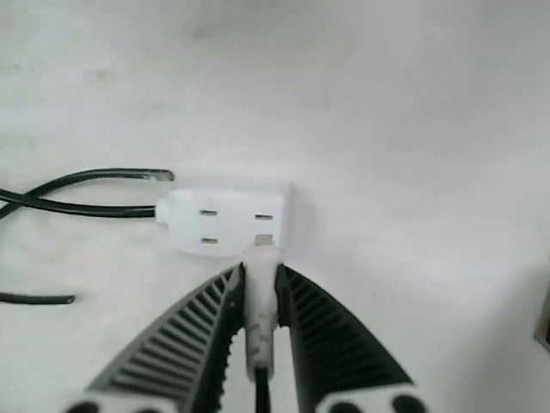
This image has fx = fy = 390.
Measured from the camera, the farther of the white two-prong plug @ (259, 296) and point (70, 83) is point (70, 83).
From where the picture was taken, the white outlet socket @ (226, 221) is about 16.3 centimetres away.
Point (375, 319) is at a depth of 19.5 centimetres.
